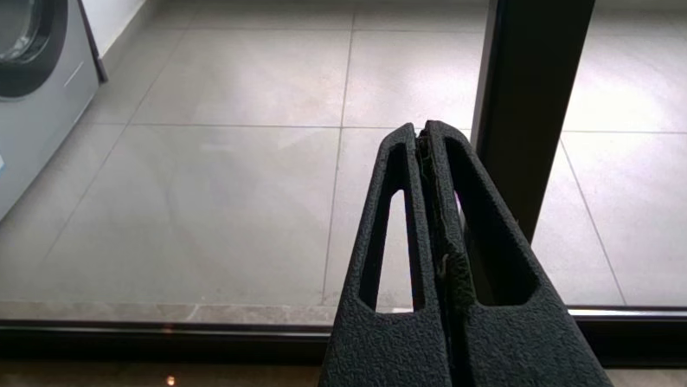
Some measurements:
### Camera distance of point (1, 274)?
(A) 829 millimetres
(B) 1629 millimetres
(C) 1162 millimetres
(C)

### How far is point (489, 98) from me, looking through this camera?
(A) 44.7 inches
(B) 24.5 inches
(B)

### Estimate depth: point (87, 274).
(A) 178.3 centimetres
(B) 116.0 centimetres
(B)

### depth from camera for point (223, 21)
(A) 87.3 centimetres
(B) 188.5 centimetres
(B)

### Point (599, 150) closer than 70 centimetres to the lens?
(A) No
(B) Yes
(A)

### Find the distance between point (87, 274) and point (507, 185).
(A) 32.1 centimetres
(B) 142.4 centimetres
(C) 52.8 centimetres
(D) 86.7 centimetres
(D)

